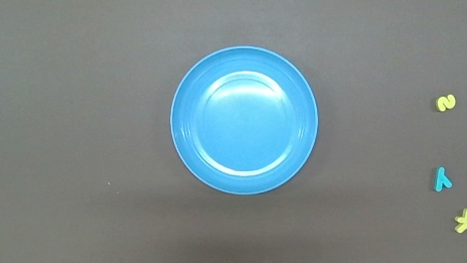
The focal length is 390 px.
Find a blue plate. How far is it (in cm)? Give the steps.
Pixel: (243, 112)
Endpoints: (244, 46), (244, 193)
Span in the image = 193 - 46 = 147 px
Actual span: about 19.7 cm
Depth = focal length * actual span / span in the image = 390 * 19.7 / 147 = 52.3 cm
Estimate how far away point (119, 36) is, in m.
0.528
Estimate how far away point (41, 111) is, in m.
0.545
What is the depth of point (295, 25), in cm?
52.6
